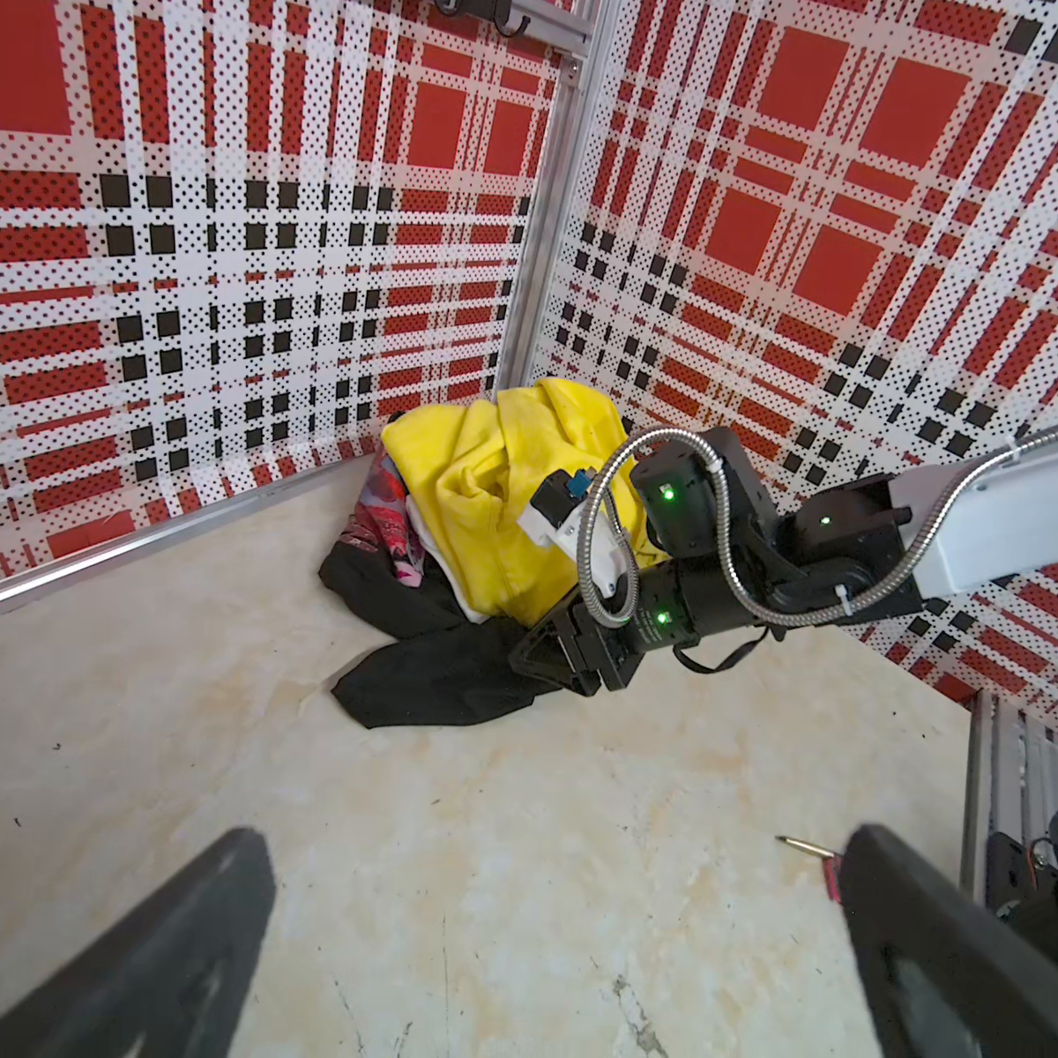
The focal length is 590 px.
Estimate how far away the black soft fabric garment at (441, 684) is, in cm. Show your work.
True span ≈ 7.4 cm
Opposite edges: (428, 633), (452, 724)
Span in the image = √((452 − 428)² + (724 − 633)²) = 94 px
Depth = focal length × true span ÷ span in the image = 590 × 7.4 ÷ 94 = 46.4 cm
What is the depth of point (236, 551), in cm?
56.5
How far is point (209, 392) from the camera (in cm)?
58.0
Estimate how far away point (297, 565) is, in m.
0.574
